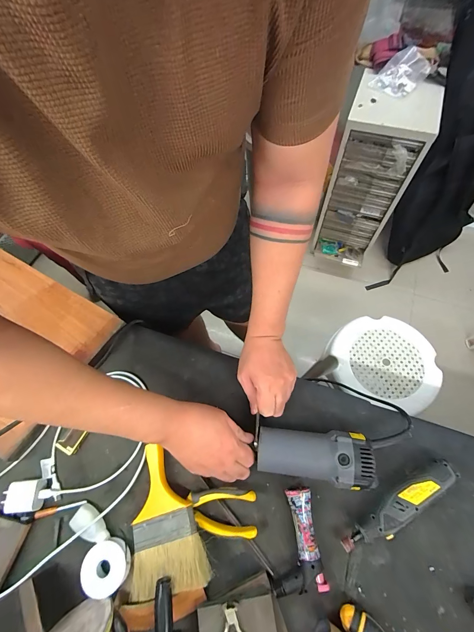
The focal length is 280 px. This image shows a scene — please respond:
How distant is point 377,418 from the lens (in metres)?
0.47

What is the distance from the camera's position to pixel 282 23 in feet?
0.60

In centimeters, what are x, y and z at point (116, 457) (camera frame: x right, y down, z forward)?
(-20.5, 24.0, 47.2)

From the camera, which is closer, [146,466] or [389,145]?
[146,466]

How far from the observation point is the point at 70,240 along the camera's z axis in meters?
0.24

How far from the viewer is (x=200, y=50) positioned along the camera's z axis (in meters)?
0.18

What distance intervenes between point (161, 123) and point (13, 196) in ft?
0.39

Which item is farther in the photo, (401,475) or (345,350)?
(345,350)

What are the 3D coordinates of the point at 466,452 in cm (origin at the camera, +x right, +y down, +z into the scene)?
(37.2, 22.2, 45.1)

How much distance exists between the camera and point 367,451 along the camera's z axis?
0.40 metres

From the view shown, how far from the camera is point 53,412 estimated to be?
30.5 centimetres

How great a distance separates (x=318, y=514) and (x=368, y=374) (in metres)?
0.50

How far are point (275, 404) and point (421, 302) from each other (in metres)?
1.30

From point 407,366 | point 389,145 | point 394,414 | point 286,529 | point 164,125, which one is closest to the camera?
point 164,125

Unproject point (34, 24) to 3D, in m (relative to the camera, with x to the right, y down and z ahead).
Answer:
(-0.096, -0.138, 0.131)

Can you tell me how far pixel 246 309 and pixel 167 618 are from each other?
1.973 feet

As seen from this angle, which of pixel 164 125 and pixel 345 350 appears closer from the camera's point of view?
pixel 164 125

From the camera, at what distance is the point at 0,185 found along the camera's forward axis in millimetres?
181

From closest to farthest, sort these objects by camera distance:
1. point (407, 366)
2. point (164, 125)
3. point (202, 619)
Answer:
point (164, 125) < point (202, 619) < point (407, 366)

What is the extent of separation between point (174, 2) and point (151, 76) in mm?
41

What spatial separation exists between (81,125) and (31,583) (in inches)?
20.93

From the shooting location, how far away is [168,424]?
0.37 meters

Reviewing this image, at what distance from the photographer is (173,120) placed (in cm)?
21.2
